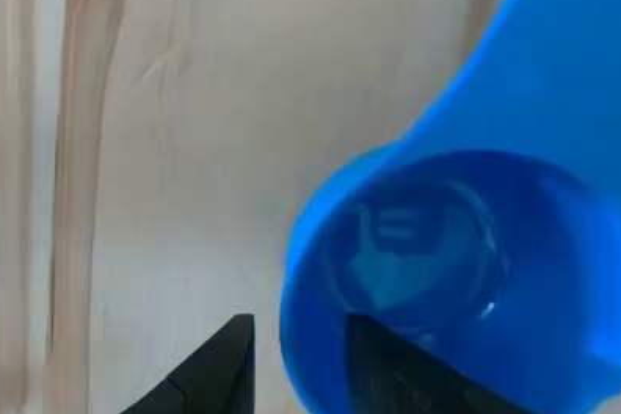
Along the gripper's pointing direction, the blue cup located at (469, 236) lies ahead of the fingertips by 39 mm.
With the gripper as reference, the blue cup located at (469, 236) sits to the right.
